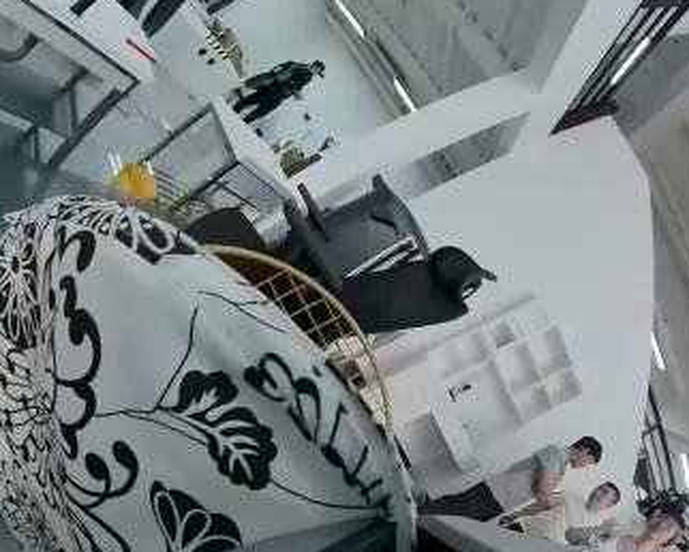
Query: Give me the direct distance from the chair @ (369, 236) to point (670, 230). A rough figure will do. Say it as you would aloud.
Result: Six hundred forty centimetres.
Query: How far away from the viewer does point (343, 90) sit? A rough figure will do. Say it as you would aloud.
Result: Five hundred twenty-one centimetres.
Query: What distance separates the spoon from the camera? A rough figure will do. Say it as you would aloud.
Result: No spoon visible.
